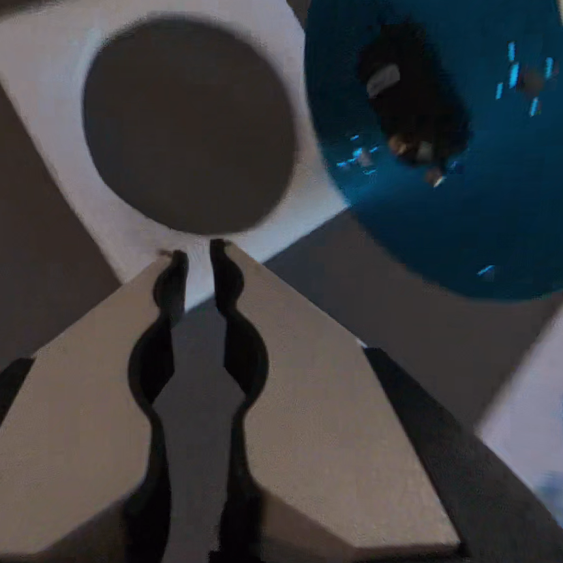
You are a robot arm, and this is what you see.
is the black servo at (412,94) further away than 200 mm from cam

no

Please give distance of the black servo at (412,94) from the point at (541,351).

186 mm

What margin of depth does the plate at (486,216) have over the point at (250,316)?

It's 59 mm farther away.

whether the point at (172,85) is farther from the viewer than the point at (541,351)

no

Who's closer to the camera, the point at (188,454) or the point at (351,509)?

The point at (351,509), it seems.

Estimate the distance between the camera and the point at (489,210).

Around 163 mm.

